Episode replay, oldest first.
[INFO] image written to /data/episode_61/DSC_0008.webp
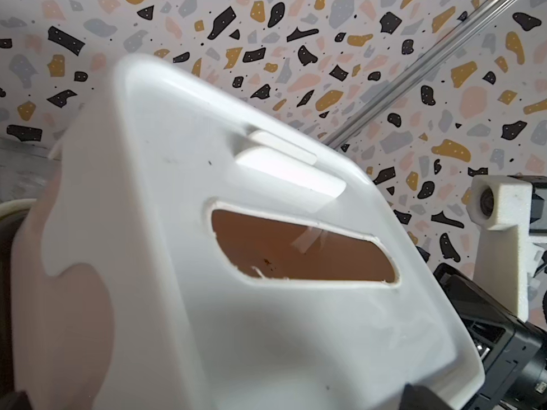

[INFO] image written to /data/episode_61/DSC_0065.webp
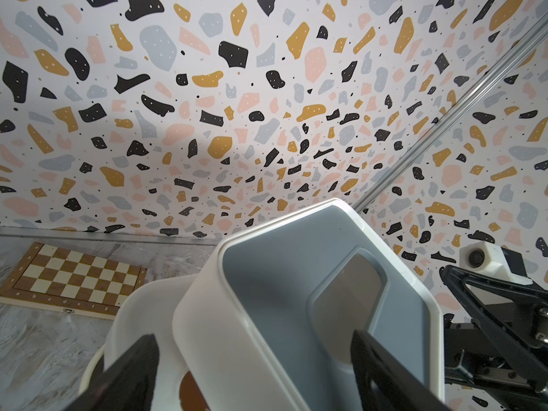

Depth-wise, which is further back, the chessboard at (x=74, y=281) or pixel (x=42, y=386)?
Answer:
the chessboard at (x=74, y=281)
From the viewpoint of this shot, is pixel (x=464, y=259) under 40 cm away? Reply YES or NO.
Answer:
YES
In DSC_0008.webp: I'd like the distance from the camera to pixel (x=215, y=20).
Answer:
59.1 cm
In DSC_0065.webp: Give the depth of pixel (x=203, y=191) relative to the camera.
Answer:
63.7 cm
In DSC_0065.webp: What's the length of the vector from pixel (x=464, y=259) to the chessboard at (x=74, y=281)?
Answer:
68.5 cm
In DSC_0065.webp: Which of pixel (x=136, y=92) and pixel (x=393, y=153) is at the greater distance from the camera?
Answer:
pixel (x=393, y=153)
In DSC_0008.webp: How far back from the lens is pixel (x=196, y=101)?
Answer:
14.6 cm
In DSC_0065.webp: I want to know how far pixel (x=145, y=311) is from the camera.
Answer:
12.7 cm
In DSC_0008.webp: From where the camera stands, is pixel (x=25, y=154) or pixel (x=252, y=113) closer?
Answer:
pixel (x=252, y=113)
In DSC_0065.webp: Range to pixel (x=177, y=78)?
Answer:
42.0 cm
